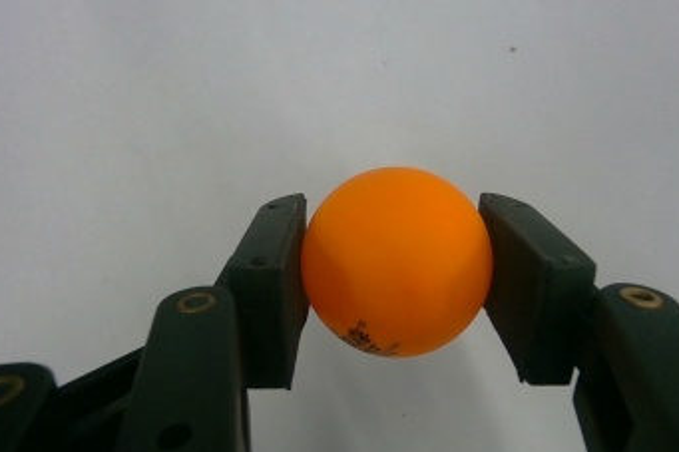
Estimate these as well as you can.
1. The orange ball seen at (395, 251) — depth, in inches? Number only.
3.4
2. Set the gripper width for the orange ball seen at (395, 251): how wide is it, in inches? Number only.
1.6
